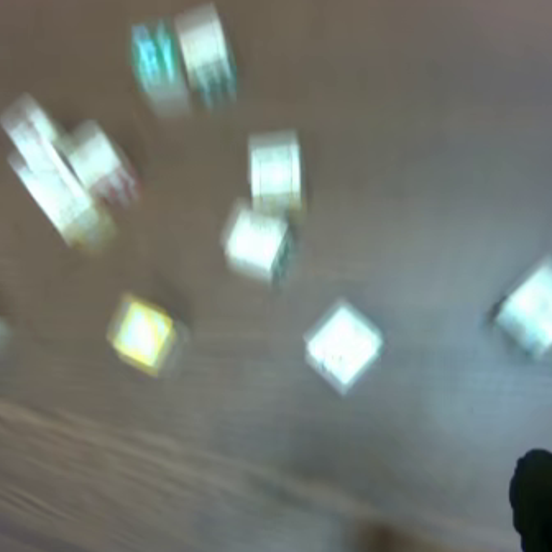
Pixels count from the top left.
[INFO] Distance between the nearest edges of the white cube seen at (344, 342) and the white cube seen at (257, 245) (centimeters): 3.9
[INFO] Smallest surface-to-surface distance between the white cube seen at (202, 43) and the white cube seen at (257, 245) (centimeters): 8.4
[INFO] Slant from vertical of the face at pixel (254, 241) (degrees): 86
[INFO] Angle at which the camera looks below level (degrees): 71
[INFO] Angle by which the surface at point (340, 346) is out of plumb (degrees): 88
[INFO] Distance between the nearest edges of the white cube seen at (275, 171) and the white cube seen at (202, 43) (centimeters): 4.4
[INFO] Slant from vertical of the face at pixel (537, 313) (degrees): 88
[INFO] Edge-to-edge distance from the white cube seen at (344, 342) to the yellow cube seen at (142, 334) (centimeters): 7.9
